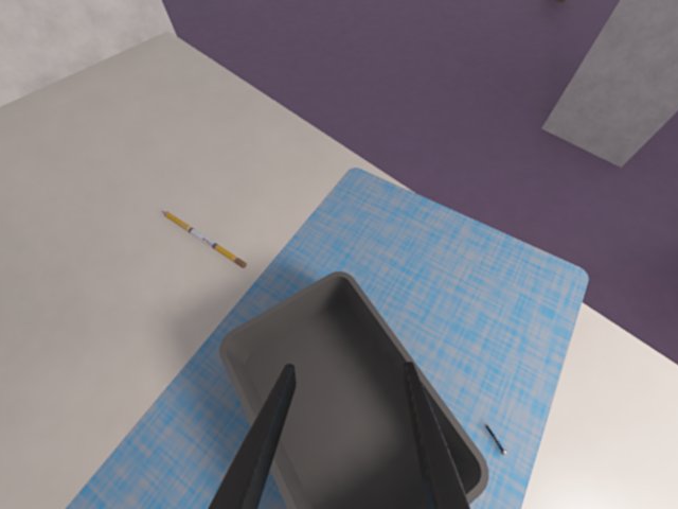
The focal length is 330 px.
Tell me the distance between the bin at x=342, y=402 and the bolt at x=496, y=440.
0.132 m

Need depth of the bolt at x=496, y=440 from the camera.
0.272 m

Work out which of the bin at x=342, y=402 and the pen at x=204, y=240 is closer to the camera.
the bin

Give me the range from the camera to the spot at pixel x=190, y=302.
0.347 m

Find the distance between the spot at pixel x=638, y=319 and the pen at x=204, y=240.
1.492 m

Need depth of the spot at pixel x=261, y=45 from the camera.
2.129 m

